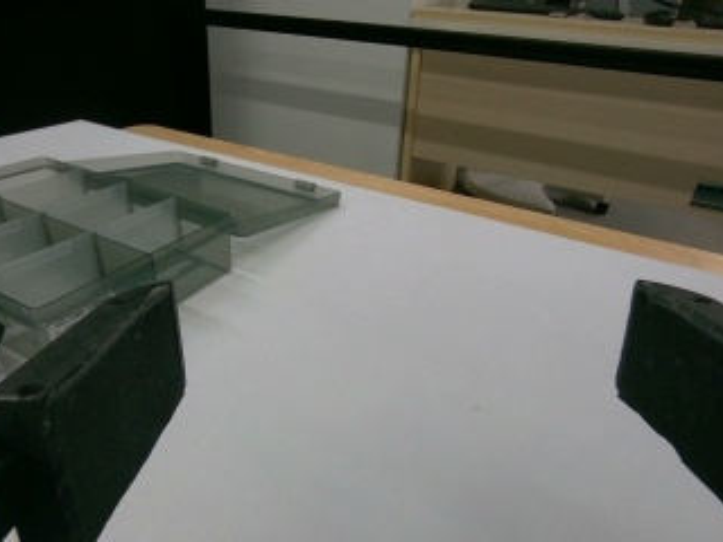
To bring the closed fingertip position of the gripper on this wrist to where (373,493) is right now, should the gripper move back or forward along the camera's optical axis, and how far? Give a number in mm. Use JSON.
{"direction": "forward", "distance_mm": 76}

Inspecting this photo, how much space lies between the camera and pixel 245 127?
174.0cm

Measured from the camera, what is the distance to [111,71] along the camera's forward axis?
1307 millimetres

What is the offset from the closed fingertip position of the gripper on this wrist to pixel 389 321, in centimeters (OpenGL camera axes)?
(0.8, -2.1, -17.5)

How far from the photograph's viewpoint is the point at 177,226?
33.0cm

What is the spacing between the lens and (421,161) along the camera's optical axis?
1.566m

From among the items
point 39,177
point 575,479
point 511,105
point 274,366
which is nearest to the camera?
point 575,479

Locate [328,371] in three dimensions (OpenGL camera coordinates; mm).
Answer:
(-16, -51, -247)

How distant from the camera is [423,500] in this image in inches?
7.38

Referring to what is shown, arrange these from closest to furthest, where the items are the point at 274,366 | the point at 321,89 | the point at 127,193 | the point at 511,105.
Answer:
the point at 274,366, the point at 127,193, the point at 511,105, the point at 321,89

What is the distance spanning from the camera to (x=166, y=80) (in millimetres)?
1483

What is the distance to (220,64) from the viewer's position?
1.674 m

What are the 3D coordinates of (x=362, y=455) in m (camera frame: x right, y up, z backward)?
(0.001, -0.077, -0.204)

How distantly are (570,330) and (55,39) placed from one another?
1.344m

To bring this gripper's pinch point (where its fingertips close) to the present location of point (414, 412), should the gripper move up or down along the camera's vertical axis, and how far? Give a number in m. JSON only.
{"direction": "down", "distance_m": 0.057}

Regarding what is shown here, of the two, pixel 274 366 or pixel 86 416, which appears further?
pixel 274 366

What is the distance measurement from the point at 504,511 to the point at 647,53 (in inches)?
44.18

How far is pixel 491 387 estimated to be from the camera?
0.244 meters

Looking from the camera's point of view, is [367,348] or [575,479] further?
[367,348]

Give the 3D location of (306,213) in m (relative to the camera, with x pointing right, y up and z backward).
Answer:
(-0.044, 0.046, -0.393)

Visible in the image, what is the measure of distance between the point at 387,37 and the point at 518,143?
456 millimetres

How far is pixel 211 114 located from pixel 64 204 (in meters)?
1.586

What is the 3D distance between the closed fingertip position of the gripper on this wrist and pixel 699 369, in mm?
58

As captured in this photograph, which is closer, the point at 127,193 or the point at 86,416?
the point at 86,416

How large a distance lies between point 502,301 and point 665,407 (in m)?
0.236

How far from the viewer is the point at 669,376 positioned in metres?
0.079

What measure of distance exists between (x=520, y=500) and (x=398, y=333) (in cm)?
11.1
